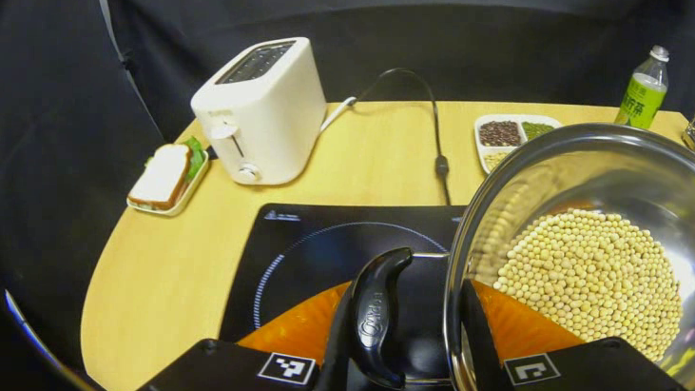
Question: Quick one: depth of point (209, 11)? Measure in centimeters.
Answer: Approximately 49 cm

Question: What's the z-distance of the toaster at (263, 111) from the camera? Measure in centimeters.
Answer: Approximately 33 cm

